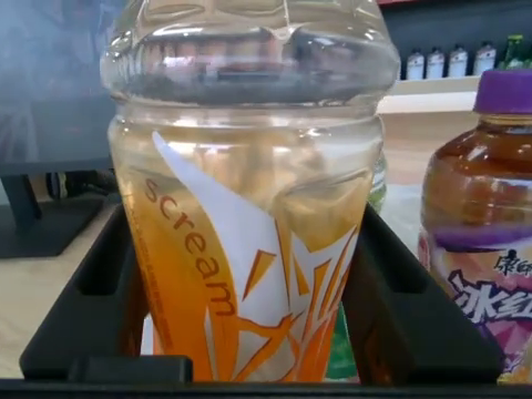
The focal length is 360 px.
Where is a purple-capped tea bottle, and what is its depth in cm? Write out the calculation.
Position in the image: (502, 222)
Endpoints: (493, 71), (493, 337)
Size in pixels = 337 - 71 = 266 px
Physical size ≈ 12.3 cm
Distance = focal length * physical size / size in pixels = 360 * 12.3 / 266 = 16.6 cm
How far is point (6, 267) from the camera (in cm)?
51.2
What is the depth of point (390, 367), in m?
0.07
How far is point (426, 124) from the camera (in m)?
0.46
